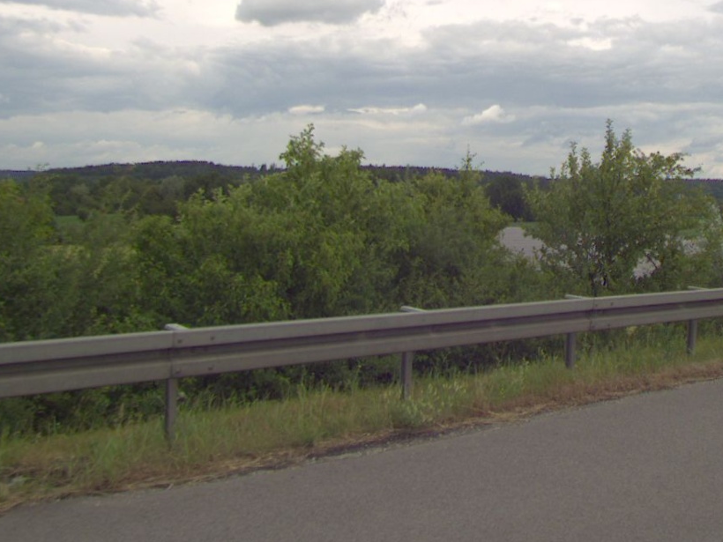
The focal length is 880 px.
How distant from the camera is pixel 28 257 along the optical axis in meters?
8.36

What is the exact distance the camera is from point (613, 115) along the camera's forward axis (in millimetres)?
14620

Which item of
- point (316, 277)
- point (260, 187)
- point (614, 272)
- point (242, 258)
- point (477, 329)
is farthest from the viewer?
point (614, 272)

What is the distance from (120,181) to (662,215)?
9.33 meters

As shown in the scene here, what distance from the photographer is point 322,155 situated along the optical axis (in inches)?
436

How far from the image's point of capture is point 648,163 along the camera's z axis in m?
14.8

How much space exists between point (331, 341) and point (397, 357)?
3.09 m

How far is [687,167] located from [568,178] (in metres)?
2.54

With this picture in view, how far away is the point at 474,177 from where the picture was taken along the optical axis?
1553 cm

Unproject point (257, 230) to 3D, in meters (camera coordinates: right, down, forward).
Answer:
(-1.09, -0.42, 9.41)

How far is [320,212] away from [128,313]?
104 inches

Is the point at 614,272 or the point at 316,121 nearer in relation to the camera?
the point at 316,121

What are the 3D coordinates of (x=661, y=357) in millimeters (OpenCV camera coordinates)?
(2897, 804, 8243)

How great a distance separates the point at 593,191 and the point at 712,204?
497 centimetres

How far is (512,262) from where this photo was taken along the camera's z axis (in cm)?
1292

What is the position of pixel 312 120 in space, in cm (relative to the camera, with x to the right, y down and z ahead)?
(-60, -183, 1107)

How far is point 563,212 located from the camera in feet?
47.0

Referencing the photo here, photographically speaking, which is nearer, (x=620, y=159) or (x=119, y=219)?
(x=119, y=219)

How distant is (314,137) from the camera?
39.0 feet

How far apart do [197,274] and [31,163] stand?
1943mm

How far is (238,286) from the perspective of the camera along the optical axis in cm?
929

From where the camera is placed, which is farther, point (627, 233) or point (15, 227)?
point (627, 233)

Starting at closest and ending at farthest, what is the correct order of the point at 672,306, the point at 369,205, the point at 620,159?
the point at 672,306 → the point at 369,205 → the point at 620,159
